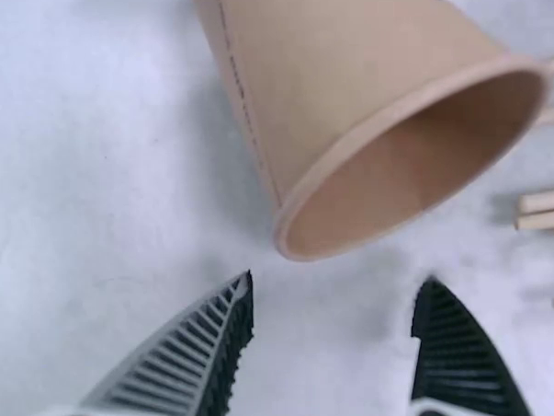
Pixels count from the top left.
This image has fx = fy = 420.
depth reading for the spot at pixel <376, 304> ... 15.1 centimetres
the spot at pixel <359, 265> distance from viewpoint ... 15.1 centimetres
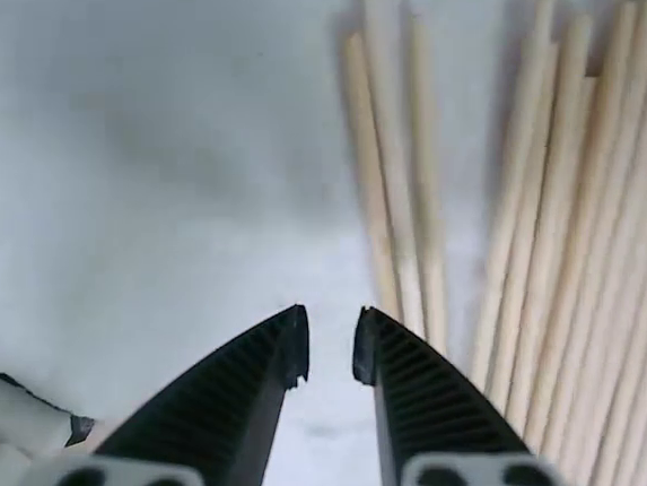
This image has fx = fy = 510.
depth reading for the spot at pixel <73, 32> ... 14.3 centimetres
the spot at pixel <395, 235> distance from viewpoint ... 18.4 centimetres
